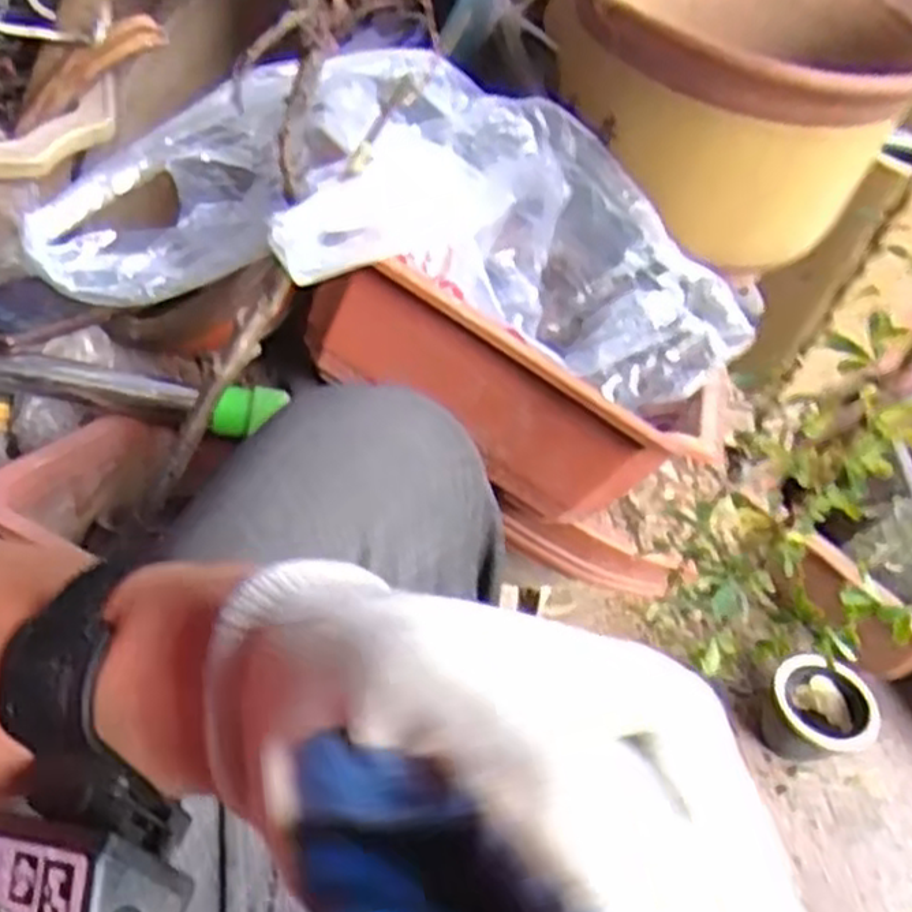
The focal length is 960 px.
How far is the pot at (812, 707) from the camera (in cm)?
83.0
